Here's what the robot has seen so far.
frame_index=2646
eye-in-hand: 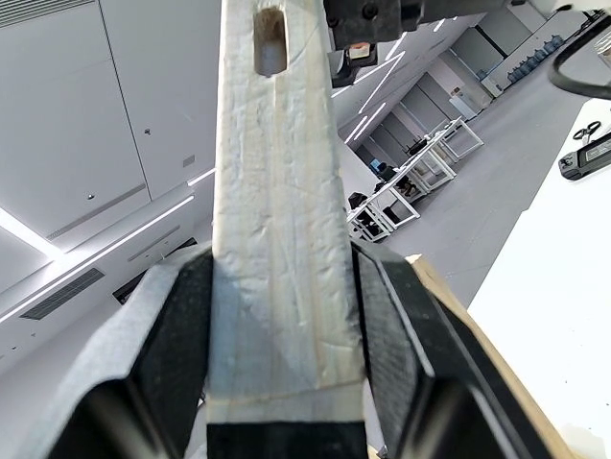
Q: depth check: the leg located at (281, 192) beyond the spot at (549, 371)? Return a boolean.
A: false
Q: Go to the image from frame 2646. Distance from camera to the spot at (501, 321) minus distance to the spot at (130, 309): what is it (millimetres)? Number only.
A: 349
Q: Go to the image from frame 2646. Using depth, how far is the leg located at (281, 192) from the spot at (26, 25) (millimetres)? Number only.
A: 1843
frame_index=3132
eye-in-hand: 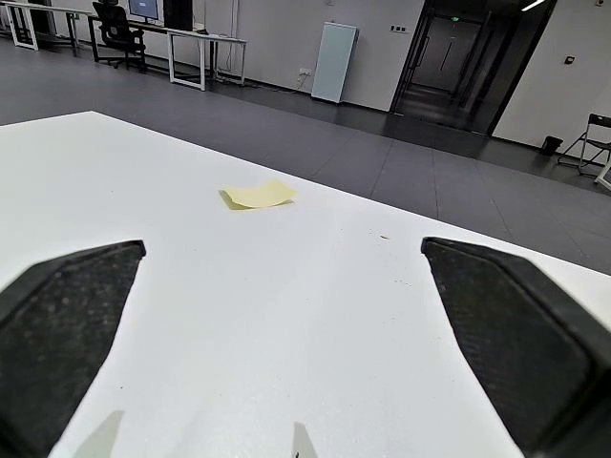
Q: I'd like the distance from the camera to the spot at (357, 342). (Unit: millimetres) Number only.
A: 207
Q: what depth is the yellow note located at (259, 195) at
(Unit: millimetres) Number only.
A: 379
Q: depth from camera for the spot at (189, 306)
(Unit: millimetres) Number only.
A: 208
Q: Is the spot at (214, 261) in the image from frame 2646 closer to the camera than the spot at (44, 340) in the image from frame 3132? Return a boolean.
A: false
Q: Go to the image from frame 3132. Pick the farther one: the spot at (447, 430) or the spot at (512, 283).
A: spot at (447, 430)
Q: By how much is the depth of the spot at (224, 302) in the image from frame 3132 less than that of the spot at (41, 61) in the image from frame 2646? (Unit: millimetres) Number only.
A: 1139
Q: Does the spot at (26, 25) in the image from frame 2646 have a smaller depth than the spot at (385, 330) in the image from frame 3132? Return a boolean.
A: false
